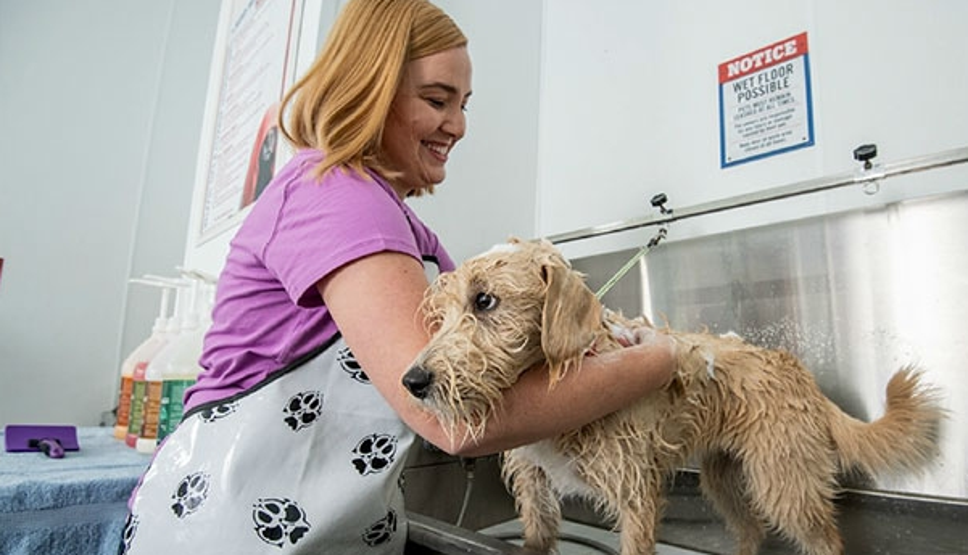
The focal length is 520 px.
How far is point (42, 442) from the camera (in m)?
1.141
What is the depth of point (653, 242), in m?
1.303
